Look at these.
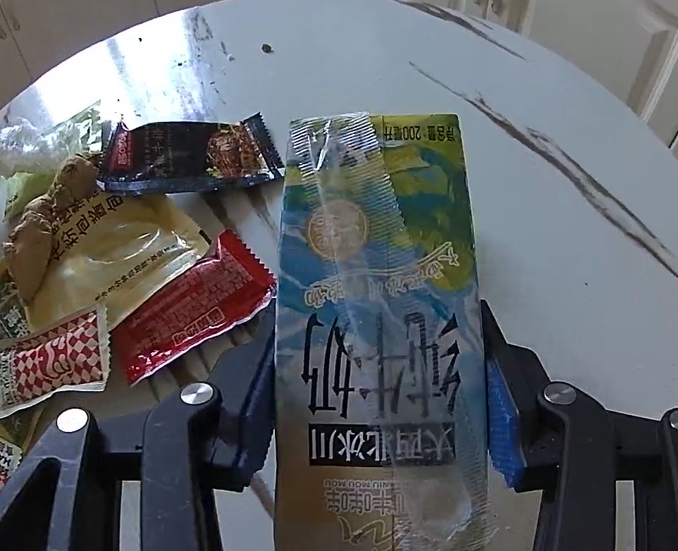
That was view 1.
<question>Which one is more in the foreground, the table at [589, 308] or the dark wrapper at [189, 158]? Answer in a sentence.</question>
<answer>Comparing how far the table at [589, 308] and the dark wrapper at [189, 158] are from the camera, the nearer is the table.</answer>
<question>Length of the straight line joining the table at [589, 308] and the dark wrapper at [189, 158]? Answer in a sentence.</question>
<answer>The table at [589, 308] and the dark wrapper at [189, 158] sit about 21.4 centimeters from each other.</answer>
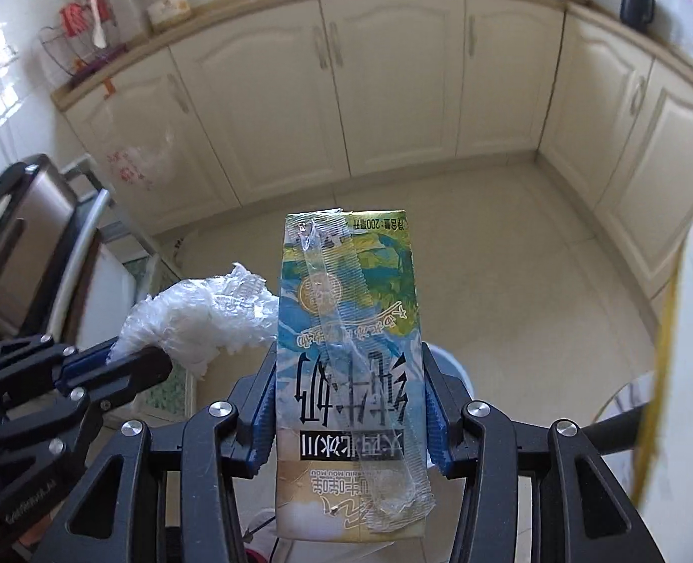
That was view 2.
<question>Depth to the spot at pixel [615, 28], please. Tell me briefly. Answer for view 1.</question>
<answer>The depth of the spot at pixel [615, 28] is 47.3 centimeters.</answer>
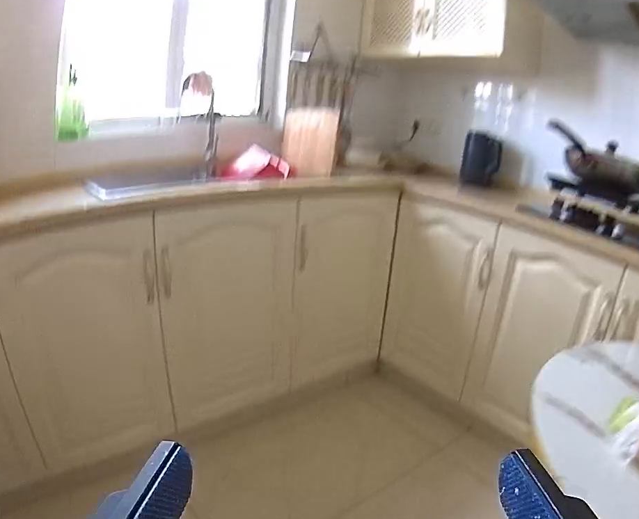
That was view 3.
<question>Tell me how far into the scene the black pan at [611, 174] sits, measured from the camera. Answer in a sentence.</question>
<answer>As far as I can tell, the black pan at [611, 174] is 114.2 centimeters from the camera.</answer>
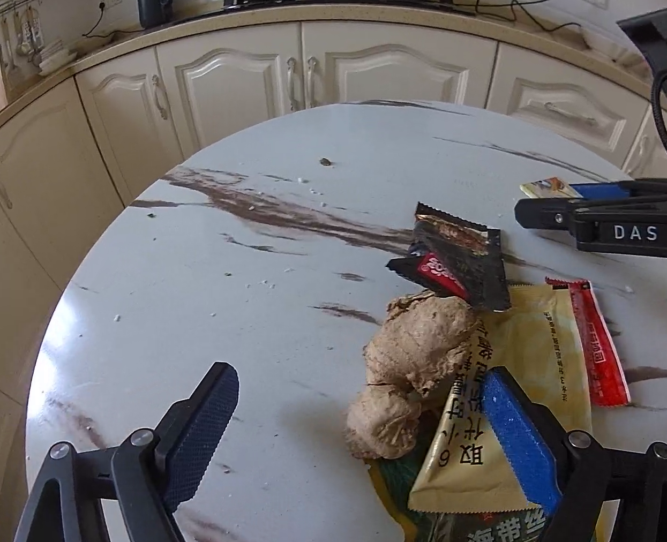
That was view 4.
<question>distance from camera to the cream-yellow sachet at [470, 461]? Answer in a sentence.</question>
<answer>Seen from the camera, the cream-yellow sachet at [470, 461] lies at a depth of 10.5 centimeters.</answer>
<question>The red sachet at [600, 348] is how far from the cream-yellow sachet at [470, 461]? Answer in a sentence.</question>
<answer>The distance of the cream-yellow sachet at [470, 461] from the red sachet at [600, 348] is about 9.8 centimeters.</answer>
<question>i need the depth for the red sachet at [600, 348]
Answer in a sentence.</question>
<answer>The red sachet at [600, 348] is at a depth of 13.6 centimeters.</answer>
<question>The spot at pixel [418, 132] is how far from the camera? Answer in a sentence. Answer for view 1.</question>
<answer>From the lens, the spot at pixel [418, 132] is about 11.0 centimeters away.</answer>
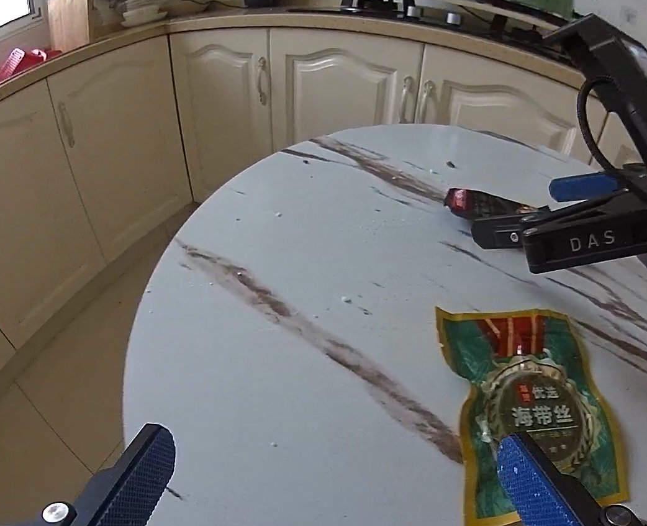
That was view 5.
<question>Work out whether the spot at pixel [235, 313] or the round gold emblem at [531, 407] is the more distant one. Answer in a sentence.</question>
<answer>Of the spot at pixel [235, 313] and the round gold emblem at [531, 407], the camera is farther from the spot at pixel [235, 313].</answer>
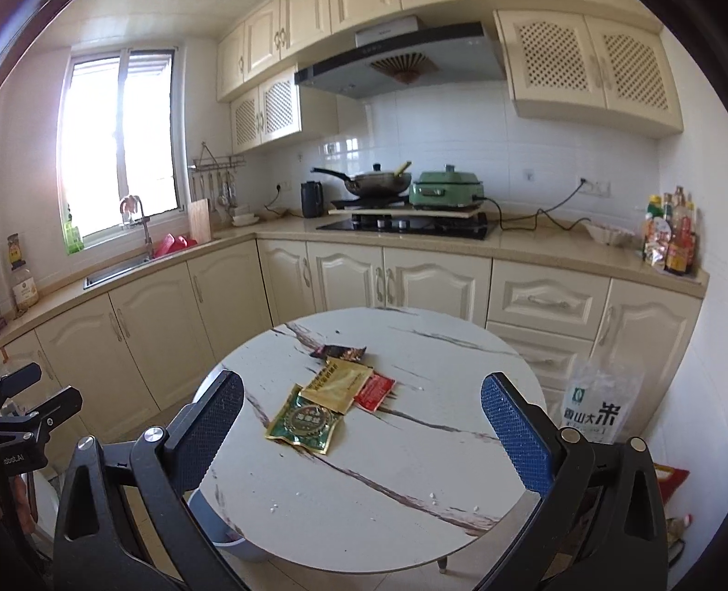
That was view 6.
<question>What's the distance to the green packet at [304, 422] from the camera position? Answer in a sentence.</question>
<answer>The image puts the green packet at [304, 422] at a depth of 37.0 centimeters.</answer>
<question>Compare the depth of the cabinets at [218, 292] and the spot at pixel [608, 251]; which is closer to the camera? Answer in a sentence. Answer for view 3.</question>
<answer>When the cabinets at [218, 292] and the spot at pixel [608, 251] are compared by distance to the camera, the closer is the spot at pixel [608, 251].</answer>
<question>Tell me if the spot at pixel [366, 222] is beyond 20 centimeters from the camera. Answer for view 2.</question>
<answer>No.</answer>
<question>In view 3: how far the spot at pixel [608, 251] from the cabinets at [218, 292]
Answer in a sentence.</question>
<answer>distance from the spot at pixel [608, 251] to the cabinets at [218, 292] is roughly 110.1 centimeters</answer>
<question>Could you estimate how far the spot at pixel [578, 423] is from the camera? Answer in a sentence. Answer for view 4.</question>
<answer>The estimated depth of the spot at pixel [578, 423] from the camera is 10.9 centimeters.</answer>
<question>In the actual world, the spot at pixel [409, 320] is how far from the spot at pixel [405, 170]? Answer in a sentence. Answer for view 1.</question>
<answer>Measured point to point, the spot at pixel [409, 320] and the spot at pixel [405, 170] are 3.8 centimeters apart.</answer>
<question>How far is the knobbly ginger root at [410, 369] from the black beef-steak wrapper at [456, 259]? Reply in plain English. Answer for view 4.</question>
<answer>Straight-line distance, the knobbly ginger root at [410, 369] to the black beef-steak wrapper at [456, 259]: 7.1 centimeters.</answer>
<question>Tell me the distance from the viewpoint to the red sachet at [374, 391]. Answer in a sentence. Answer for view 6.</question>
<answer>Measured from the camera, the red sachet at [374, 391] is 42.0 centimeters away.</answer>
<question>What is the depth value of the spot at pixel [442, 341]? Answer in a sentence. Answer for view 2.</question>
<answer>The spot at pixel [442, 341] has a depth from the camera of 85.9 centimeters.</answer>
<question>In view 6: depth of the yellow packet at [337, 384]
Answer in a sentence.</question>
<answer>The estimated depth of the yellow packet at [337, 384] from the camera is 42.8 centimeters.</answer>
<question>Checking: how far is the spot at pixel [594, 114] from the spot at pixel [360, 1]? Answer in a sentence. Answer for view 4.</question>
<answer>Between the spot at pixel [594, 114] and the spot at pixel [360, 1], the distance is 61.3 centimeters.</answer>
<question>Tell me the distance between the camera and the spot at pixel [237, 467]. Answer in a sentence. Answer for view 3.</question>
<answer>The spot at pixel [237, 467] is at a depth of 130.4 centimeters.</answer>
